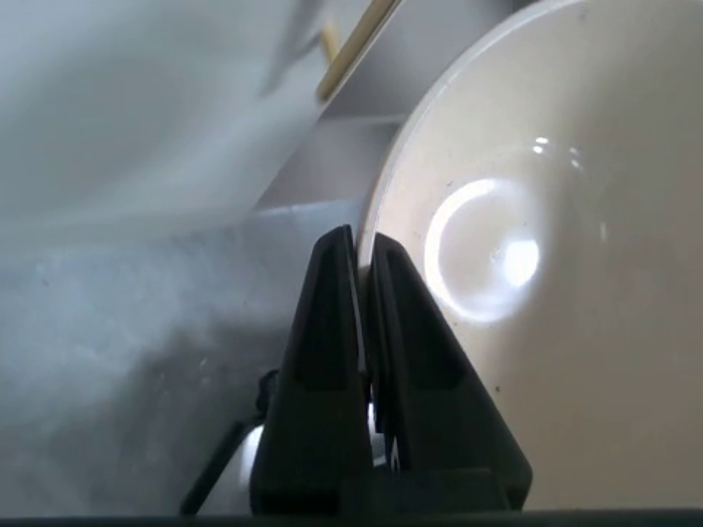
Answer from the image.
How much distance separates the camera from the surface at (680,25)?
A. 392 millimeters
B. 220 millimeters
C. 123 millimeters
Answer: C
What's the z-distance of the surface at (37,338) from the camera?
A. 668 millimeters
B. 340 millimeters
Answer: A
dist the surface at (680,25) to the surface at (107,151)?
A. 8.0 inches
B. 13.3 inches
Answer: B
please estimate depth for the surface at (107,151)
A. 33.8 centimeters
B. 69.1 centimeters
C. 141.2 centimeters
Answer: A
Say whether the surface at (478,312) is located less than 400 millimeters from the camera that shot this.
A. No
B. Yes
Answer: B
